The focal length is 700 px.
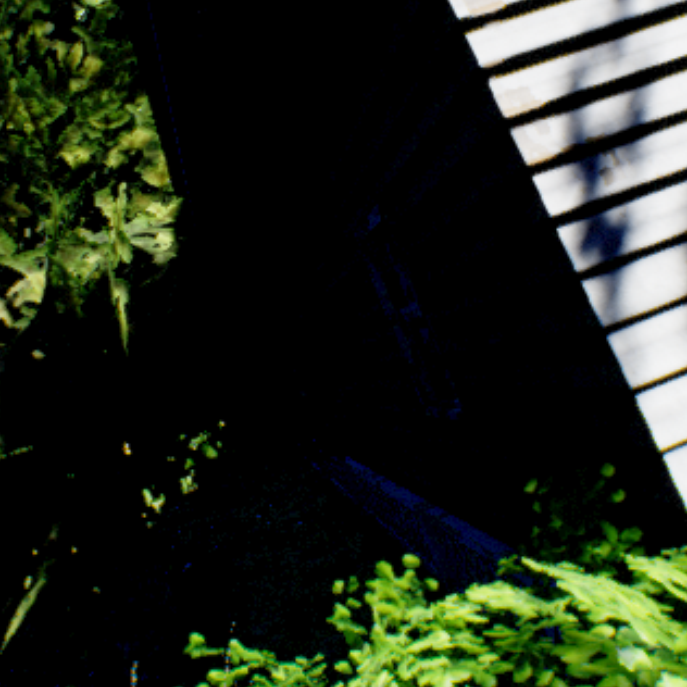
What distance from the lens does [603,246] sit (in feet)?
9.48

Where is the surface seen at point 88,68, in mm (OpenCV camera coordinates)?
(-3111, -3342, 7727)

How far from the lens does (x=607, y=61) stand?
9.70 feet

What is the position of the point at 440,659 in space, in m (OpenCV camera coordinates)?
(0.21, 0.72, 1.86)

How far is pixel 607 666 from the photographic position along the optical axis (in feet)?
5.25

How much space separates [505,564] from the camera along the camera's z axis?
2.27 metres

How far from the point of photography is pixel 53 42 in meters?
7.78

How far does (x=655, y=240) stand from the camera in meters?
2.93

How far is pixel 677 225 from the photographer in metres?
2.95

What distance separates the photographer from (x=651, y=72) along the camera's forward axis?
9.79 ft

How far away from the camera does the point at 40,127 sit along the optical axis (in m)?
6.67

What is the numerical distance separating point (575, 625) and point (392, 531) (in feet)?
29.9

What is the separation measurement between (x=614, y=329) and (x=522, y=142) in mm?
820

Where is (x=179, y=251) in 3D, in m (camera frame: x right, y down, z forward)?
(-1.77, -1.01, 7.22)

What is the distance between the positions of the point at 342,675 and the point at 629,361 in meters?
5.22

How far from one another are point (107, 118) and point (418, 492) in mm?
5164
